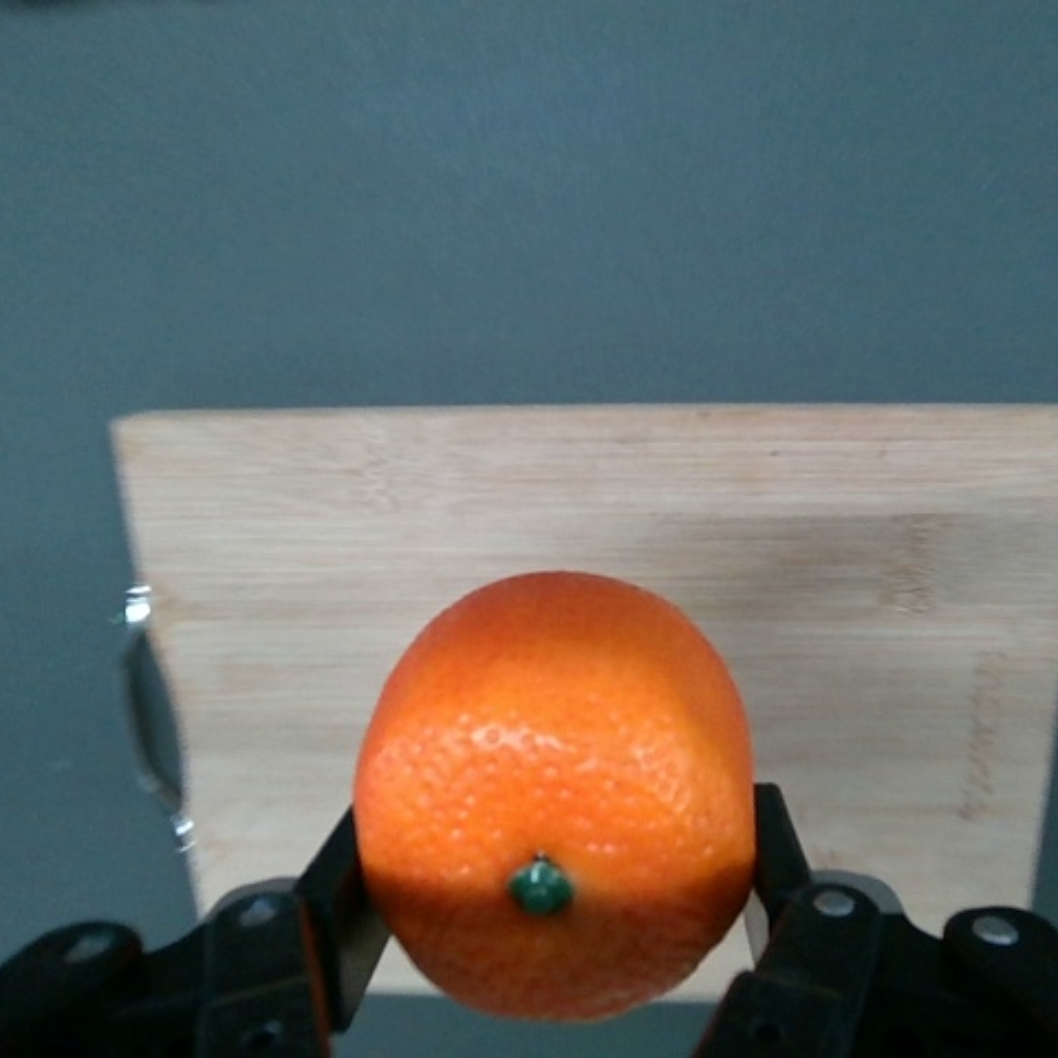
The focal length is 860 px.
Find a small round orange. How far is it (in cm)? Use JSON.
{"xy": [556, 792], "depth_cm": 11.8}
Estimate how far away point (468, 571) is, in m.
0.300
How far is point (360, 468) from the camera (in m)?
0.292
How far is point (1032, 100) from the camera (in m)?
0.266
